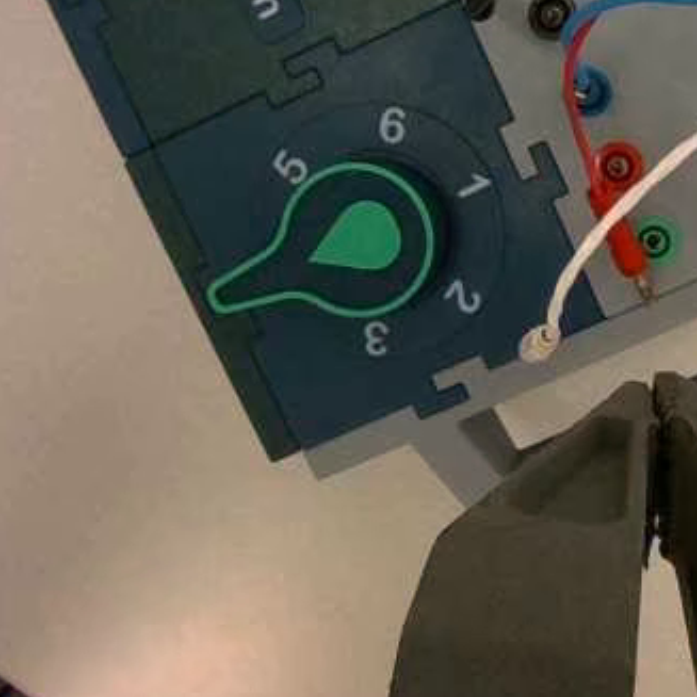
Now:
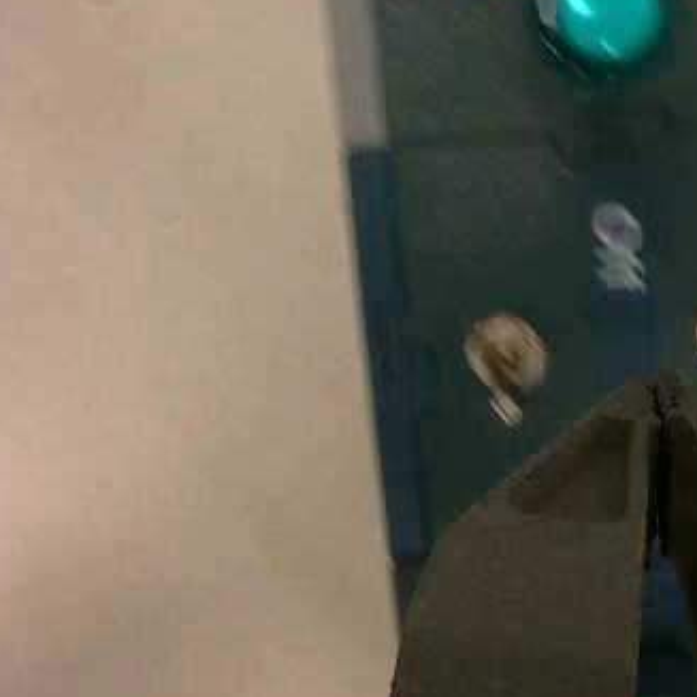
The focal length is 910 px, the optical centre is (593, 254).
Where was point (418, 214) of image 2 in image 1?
out of view
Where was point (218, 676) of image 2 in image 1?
[161, 439]
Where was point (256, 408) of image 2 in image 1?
[108, 190]
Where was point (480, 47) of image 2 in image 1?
out of view
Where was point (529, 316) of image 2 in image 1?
out of view
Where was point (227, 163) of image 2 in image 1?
out of view
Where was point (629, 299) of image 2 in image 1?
out of view
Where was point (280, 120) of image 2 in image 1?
out of view
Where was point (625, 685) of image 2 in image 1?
on the gripper
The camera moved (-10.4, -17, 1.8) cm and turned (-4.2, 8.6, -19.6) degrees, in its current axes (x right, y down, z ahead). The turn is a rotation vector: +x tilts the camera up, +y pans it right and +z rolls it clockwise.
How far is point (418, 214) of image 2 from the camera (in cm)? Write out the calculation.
In image 1: out of view, so can't triangulate
Depth by eye ≈ 20.2 cm
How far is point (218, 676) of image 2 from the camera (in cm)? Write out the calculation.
In image 1: (161, 439)
Lens distortion: small
Corrected for the turn = (161, 439) rotated by (4.2, -8.6, 19.6) degrees = (-45, 193)
Disparity in y = 193 − 676 = -483 px
Pixels from centre = 193 − 254 = -61 px
Depth = (focal length × move down − pixels from centre × move ahead) ÷ disparity = (910 × (-17) − (-61) × 1.8) ÷ (-483) = (-15470 − (-109.8)) ÷ (-483) = -15360.2 ÷ (-483) = 31.8 cm
